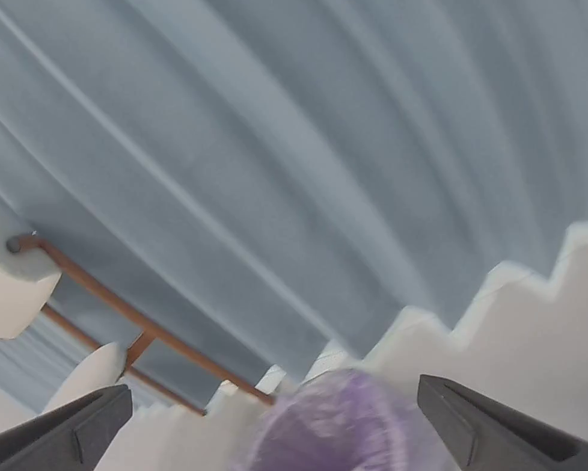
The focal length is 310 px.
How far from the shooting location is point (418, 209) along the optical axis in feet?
1.49

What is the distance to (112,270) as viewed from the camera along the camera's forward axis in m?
0.65

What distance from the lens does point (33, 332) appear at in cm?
93.3

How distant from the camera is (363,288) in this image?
0.60 m

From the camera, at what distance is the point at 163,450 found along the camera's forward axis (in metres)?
0.89

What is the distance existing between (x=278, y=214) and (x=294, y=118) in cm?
18.6

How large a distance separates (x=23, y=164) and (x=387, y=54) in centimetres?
73.7

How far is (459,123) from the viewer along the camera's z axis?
1.230 feet

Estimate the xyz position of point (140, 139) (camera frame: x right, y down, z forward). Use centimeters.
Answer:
(-22.6, -14.3, 41.8)

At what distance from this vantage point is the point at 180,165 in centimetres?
44.5

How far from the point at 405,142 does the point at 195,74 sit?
33.1 centimetres

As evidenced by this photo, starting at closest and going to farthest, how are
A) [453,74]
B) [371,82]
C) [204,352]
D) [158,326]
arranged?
[453,74] → [371,82] → [158,326] → [204,352]

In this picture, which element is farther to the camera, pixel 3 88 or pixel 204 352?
pixel 204 352

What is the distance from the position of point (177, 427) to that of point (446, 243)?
3.376ft

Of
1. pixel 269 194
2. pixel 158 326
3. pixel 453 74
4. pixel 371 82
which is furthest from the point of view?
pixel 158 326

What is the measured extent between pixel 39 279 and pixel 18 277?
4.5cm

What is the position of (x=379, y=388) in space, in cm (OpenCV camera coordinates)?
(9.6, 17.0, 32.1)

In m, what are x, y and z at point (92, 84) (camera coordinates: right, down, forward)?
(-0.296, -0.225, 0.381)

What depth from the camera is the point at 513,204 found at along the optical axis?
1.337 ft

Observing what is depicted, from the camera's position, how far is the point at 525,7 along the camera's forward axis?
0.27 meters

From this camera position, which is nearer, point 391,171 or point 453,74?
point 453,74

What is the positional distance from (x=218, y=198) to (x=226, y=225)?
0.04 metres

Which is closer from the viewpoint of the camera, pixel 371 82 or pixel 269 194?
pixel 371 82
